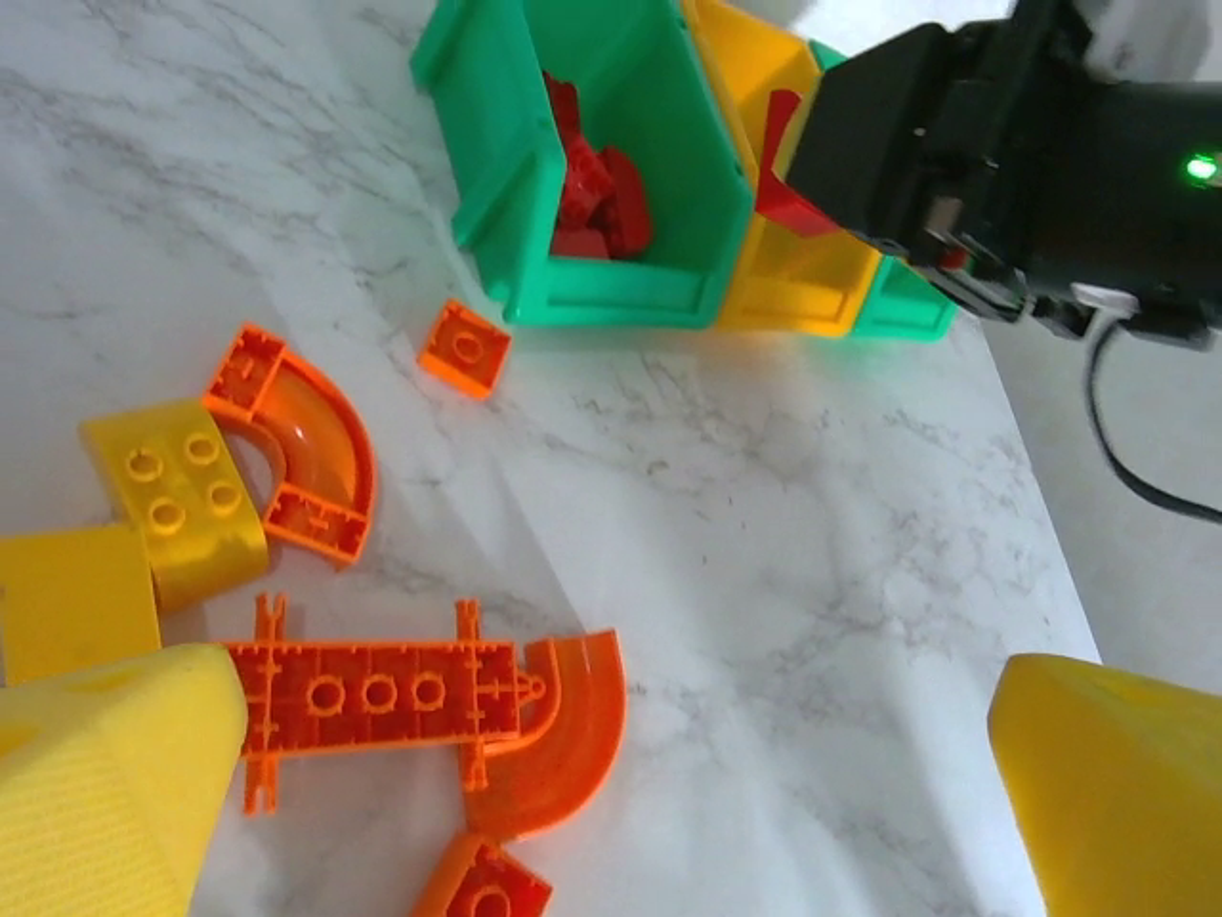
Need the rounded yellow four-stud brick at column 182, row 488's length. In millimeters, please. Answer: 61 mm.
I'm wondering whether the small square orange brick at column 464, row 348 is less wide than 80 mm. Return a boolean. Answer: True
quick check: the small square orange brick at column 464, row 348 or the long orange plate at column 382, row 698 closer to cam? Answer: The long orange plate.
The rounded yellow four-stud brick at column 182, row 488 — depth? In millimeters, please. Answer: 219 mm.
